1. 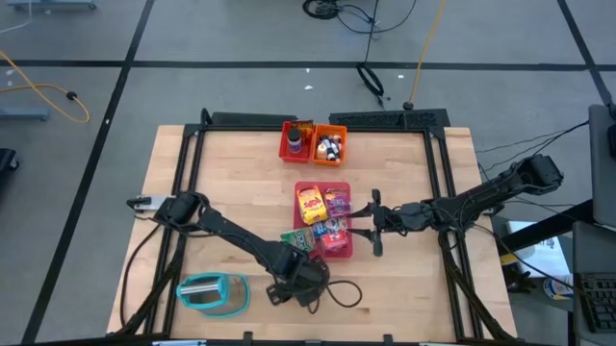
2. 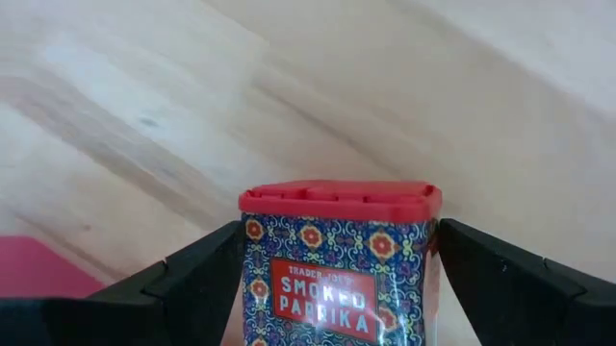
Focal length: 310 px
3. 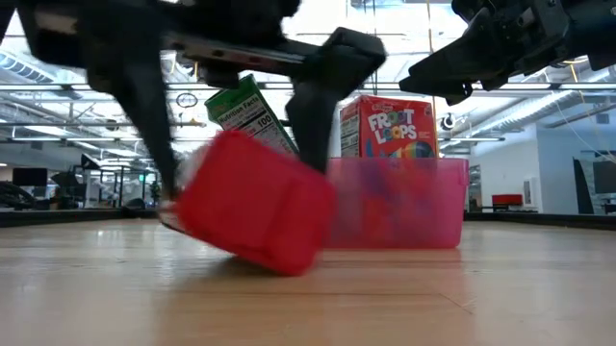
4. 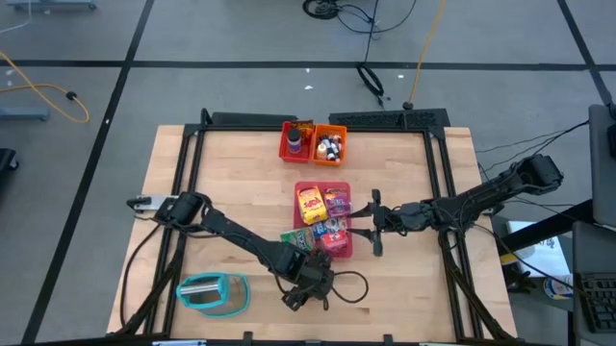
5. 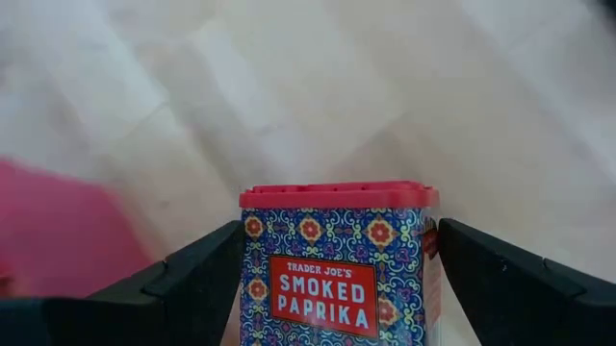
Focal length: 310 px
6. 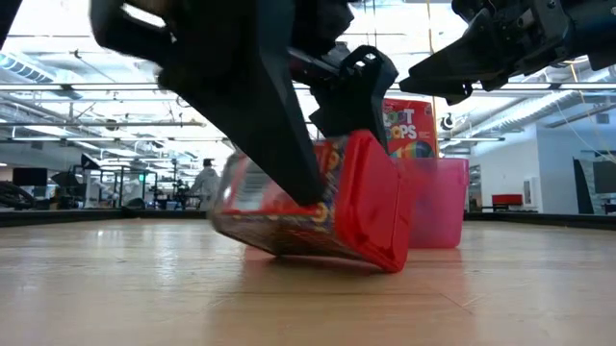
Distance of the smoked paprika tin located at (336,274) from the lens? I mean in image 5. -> 9.4cm
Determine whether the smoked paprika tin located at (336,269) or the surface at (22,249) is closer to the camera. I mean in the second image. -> The smoked paprika tin located at (336,269)
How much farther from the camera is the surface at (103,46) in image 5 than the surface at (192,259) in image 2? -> 7.7cm
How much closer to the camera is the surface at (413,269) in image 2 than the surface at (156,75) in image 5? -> 6.1cm
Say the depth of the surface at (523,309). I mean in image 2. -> 6.8cm
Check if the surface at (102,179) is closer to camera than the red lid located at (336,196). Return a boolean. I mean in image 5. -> False
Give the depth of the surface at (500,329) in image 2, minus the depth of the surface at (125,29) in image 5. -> -7.6cm
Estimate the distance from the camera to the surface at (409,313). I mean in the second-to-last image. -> 8.6cm
